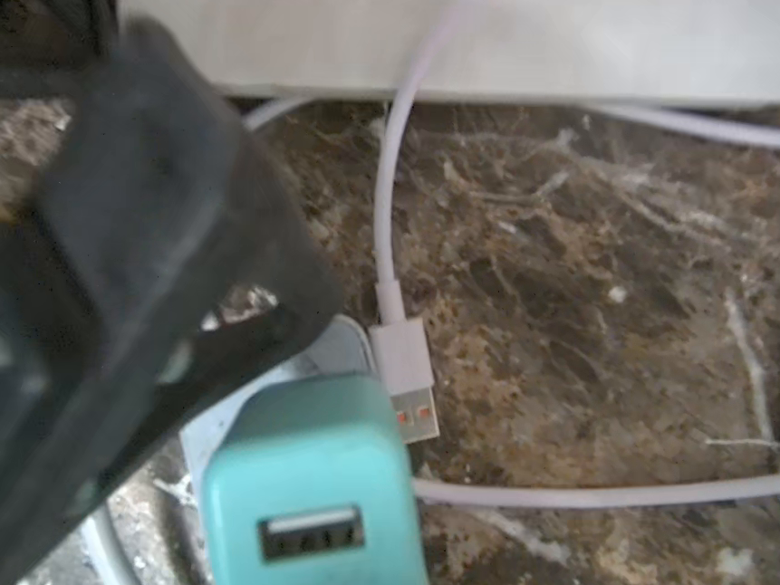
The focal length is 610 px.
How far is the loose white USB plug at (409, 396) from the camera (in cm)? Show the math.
Real span ≈ 2.9 cm
Endpoints: (395, 323), (419, 441)
Span in the image = sqrt((419 - 395)^2 + (441 - 323)^2) = 120 px
Distance from the camera = focal length * real span / span in the image = 610 * 2.9 / 120 = 14.7 cm
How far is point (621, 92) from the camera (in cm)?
14.3
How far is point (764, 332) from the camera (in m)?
0.153
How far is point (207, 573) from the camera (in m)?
0.160
